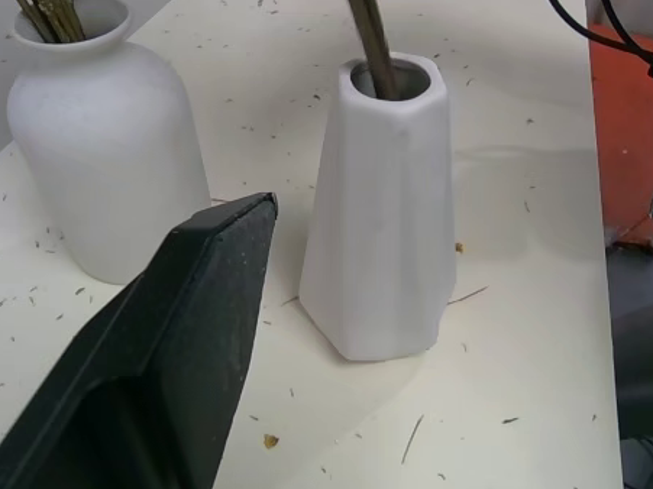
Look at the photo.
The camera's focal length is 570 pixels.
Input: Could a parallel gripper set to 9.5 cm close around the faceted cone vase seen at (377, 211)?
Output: yes
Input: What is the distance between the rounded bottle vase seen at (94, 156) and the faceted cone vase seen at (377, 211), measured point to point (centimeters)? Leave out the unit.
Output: 12.4
